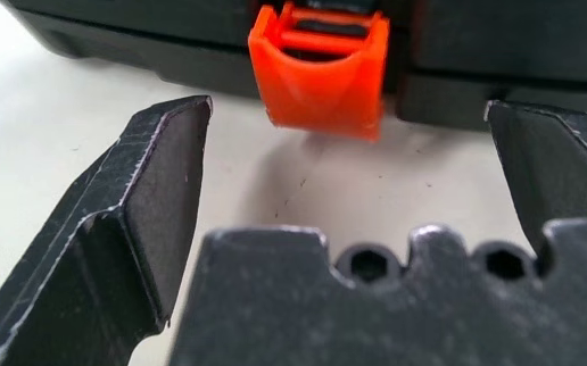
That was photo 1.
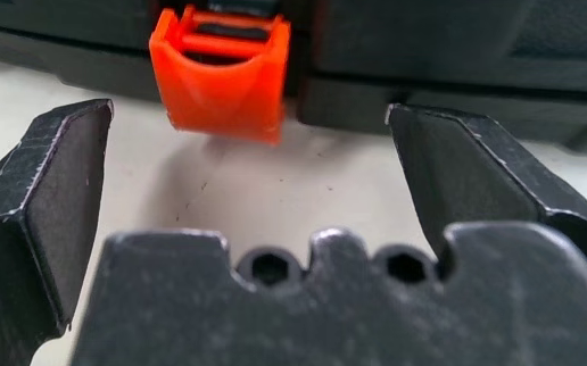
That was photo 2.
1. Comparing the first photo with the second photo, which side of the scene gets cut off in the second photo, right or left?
left
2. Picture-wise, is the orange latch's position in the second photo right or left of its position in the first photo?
left
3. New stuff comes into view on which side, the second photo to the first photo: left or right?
left
